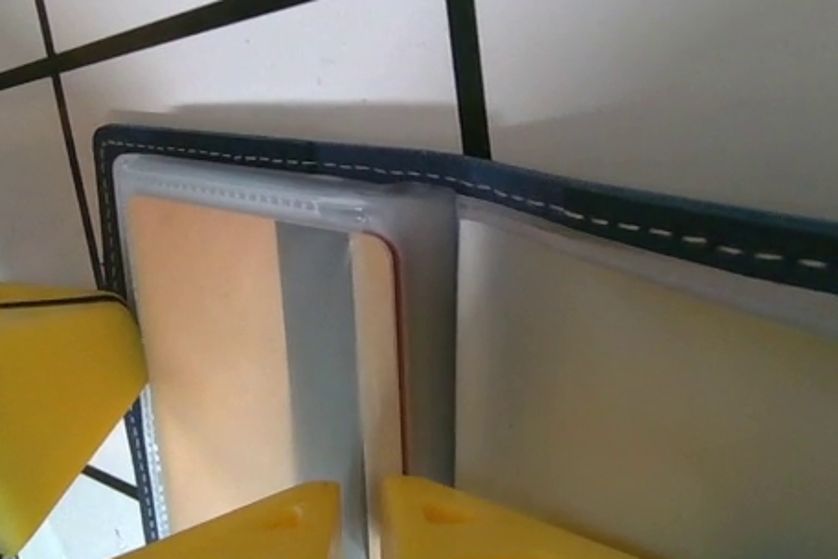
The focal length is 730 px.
To place the tan card at column 201, row 352 at the red-edged card strip at column 381, row 352, the robot would have to move it horizontally to the right in the image.
Gripper direction (vertical, image) to get away from the red-edged card strip at column 381, row 352: down.
